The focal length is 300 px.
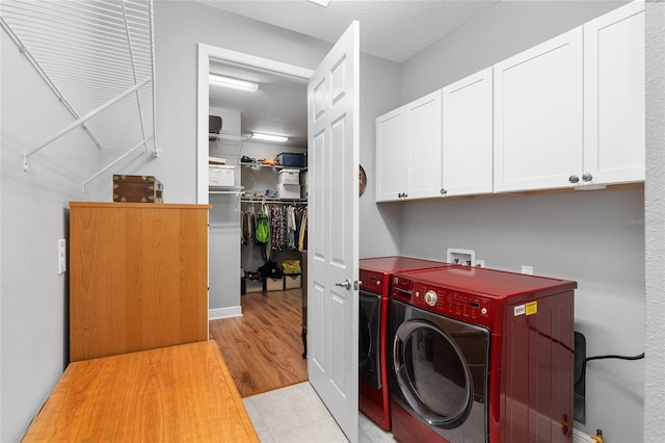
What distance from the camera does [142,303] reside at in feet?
4.25

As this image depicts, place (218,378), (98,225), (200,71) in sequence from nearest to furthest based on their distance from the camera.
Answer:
(218,378), (98,225), (200,71)

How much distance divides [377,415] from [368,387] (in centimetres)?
16

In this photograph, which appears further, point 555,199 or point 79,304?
point 555,199

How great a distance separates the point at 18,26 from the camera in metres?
0.73

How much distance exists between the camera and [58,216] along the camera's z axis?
110cm

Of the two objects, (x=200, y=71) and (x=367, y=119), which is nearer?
(x=200, y=71)

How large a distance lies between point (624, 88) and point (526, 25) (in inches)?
38.1

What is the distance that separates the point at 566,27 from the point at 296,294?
15.3 ft

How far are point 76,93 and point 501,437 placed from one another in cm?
216

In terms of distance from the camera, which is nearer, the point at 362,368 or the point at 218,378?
the point at 218,378

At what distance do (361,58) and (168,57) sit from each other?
5.14 feet

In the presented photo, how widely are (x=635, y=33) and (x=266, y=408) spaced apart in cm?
275

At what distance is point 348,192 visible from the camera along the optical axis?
1697 mm

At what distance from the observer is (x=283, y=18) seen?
2.26 meters

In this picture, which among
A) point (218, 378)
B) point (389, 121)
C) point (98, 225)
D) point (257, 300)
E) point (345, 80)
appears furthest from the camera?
point (257, 300)

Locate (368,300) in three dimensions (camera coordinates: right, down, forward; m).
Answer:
(0.23, 0.50, 1.93)

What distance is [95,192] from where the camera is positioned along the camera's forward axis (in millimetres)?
1684

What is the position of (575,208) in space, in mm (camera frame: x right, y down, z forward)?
(1362, -73, 1705)

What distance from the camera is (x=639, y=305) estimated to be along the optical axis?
1.46 meters

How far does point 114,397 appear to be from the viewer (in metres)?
0.92

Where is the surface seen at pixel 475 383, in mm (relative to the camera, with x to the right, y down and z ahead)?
(622, 704, 1323)

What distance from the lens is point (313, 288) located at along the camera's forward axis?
7.35 ft
